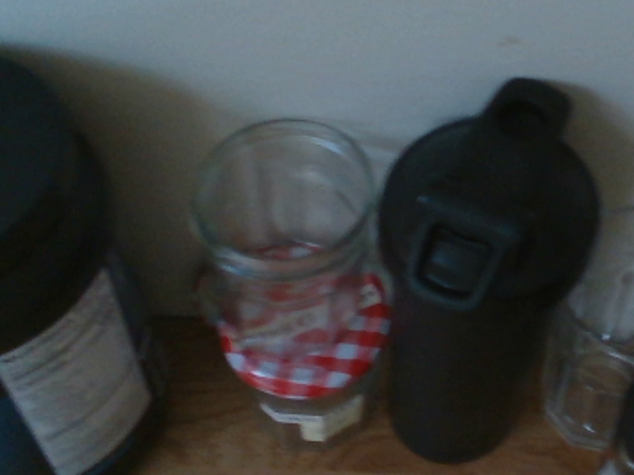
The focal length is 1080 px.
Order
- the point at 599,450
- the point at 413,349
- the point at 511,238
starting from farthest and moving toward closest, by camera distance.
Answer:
the point at 599,450
the point at 413,349
the point at 511,238

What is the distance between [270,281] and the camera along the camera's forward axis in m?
0.459

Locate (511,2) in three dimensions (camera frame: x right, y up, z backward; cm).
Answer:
(7.4, 8.9, -40.4)

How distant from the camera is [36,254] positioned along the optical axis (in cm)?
41.6

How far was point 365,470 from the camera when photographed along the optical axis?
581mm

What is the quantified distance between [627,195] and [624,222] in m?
0.018

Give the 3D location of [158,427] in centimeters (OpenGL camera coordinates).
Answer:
(-8.2, -9.9, -57.9)

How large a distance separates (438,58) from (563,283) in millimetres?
104

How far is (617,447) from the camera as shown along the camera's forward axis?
452mm

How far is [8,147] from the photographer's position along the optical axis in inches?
16.41

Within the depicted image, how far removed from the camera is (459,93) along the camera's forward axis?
0.451 m

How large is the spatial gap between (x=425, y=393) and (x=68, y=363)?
163mm

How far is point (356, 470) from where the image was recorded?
1.908 ft

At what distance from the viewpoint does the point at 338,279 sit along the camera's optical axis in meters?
0.473

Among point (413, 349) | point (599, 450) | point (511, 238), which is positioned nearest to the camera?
point (511, 238)

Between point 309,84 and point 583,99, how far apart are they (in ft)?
0.377

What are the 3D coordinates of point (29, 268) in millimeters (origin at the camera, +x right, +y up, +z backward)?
(-106, -11, -415)

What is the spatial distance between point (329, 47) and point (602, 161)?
0.137 meters

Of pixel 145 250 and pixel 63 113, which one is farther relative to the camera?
pixel 145 250

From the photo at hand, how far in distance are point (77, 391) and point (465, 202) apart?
0.640ft

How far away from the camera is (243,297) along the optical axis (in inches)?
18.73

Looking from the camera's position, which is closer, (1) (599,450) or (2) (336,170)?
(2) (336,170)
